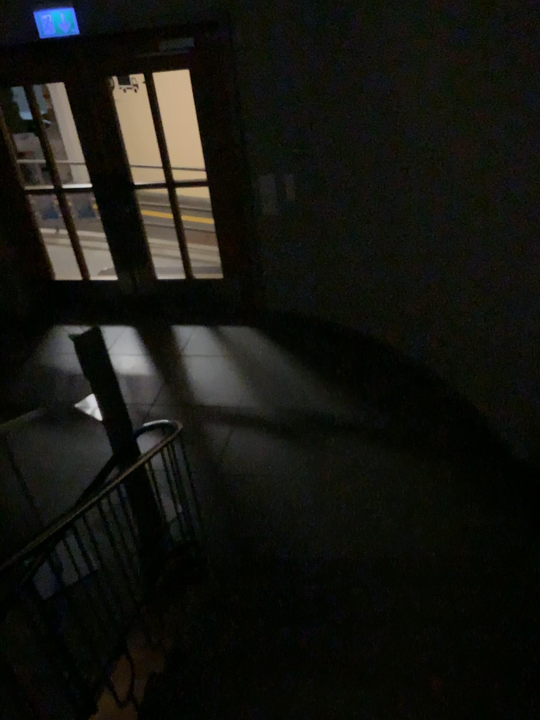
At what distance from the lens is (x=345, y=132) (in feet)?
13.7

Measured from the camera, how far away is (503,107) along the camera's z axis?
9.92 feet

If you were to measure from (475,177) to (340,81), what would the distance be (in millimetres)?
1237

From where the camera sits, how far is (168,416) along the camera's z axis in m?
4.39

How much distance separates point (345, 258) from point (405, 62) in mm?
1567

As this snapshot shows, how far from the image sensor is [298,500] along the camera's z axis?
3.63 metres

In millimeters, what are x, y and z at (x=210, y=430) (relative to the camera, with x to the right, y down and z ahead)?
(-407, 550, 4258)

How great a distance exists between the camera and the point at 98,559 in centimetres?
246

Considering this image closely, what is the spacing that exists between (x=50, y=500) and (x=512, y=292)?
3.08 meters

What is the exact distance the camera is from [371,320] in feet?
16.0

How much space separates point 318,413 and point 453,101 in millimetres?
2161

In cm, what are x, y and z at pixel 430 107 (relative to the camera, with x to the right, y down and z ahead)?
(94, -143, 352)

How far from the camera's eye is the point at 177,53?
15.0ft

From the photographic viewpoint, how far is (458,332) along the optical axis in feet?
13.0

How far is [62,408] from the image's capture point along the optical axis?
470 centimetres

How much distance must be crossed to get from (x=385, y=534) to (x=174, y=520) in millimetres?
1195

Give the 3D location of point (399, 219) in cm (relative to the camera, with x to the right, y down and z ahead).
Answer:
(90, -91, 414)
